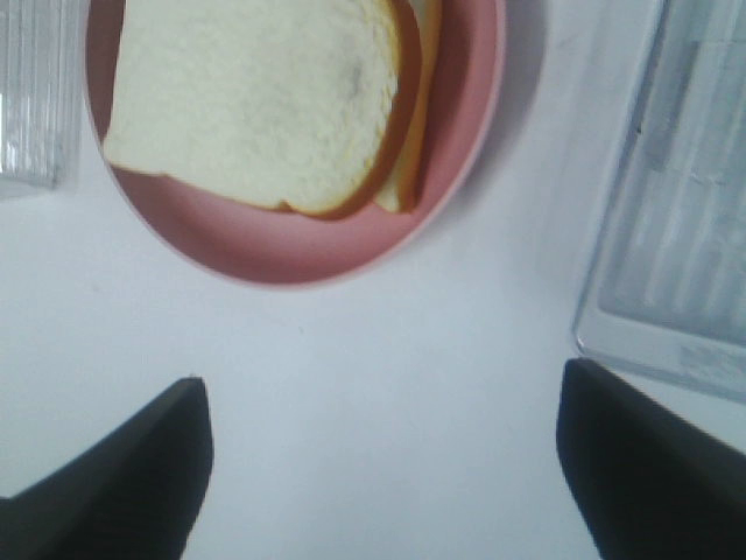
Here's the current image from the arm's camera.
The gripper needs to line up with the plate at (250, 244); what side-to-side move does that take (centimetres)? Reply in plain English.
Answer:
Best guess: 5.8 centimetres to the left.
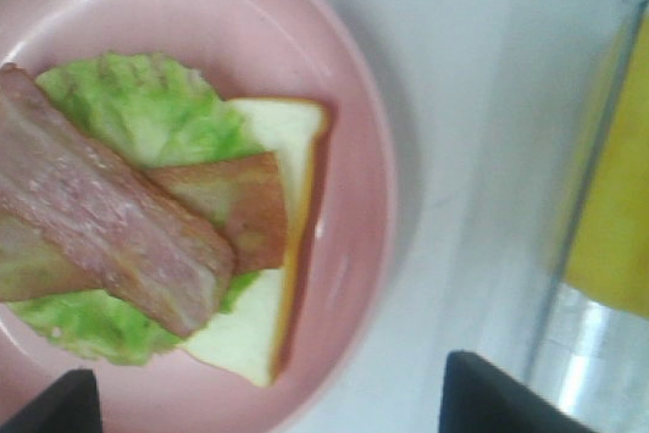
The gripper needs to line up with the plate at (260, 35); what side-to-side move does that take (centimetres)? Reply in plain English.
Answer:
Best guess: 0.4 centimetres to the right.
